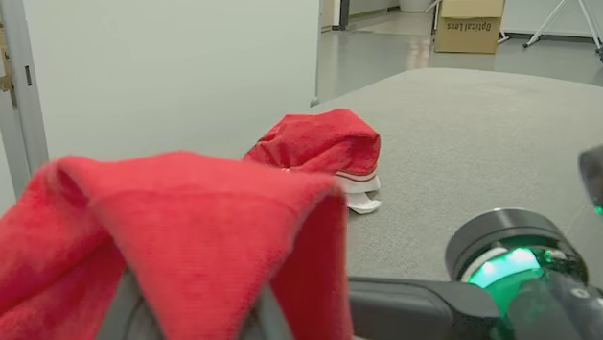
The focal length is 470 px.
Work out how far the spot at (373, 54) is from the camera's viewpoint. Answer in feet.
Answer: 11.7 ft
What is the depth value of the spot at (382, 118) (feet)?
Answer: 2.9 ft
I'd like the distance from the camera to the spot at (442, 214). Answer in feet.
Answer: 1.9 ft
How far does the camera sit from the spot at (266, 12) (feet)?
Answer: 4.1 ft
